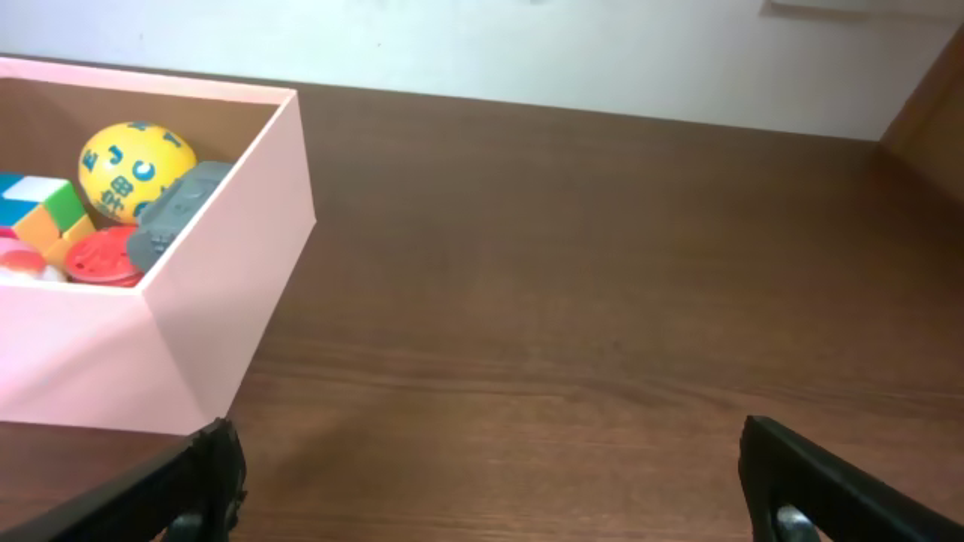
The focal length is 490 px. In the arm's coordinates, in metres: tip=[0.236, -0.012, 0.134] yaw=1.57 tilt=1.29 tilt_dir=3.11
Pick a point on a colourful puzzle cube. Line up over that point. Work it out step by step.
Colourful puzzle cube: pixel (45, 219)
Going straight down, the gripper lands: below the image
Gap right in the image ≈ -0.247 m
Gap up in the image ≈ 0.183 m
Image right, in the arm's axes = (cos(yaw), sin(yaw)) = (cos(1.57), sin(1.57)) = (0.001, 1.000)
Image up, in the arm's axes = (-sin(yaw), cos(yaw)) = (-1.000, 0.001)
Move = gap right * image right + gap up * image up = -0.247 * (0.001, 1.000) + 0.183 * (-1.000, 0.001) = (-0.183, -0.247) m
Target = tip + move = (0.236, -0.012) + (-0.183, -0.247) = (0.053, -0.259) m
Length of the move = sqrt((-0.183)^2 + (-0.247)^2) = 0.307 m
Already lined up (within 0.02 m)? 0.307 >= 0.02, so no
